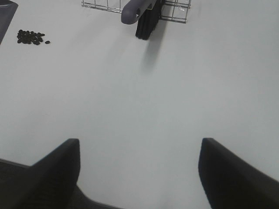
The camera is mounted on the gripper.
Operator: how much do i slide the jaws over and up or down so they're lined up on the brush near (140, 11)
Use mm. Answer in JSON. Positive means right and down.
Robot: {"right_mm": 8, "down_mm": -76}
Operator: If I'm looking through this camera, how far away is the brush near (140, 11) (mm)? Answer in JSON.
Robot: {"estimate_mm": 389}
